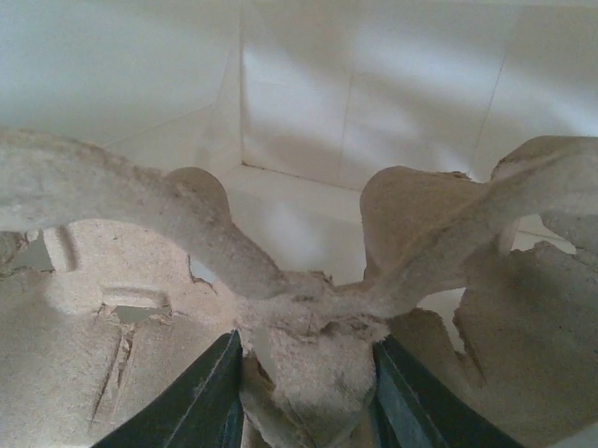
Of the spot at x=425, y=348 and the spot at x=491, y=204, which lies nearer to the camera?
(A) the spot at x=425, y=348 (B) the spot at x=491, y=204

B

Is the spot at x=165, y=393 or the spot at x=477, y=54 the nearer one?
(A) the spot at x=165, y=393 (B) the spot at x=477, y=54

A

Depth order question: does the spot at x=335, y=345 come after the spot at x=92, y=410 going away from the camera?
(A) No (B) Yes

A

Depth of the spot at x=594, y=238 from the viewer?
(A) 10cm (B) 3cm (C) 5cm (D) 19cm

A

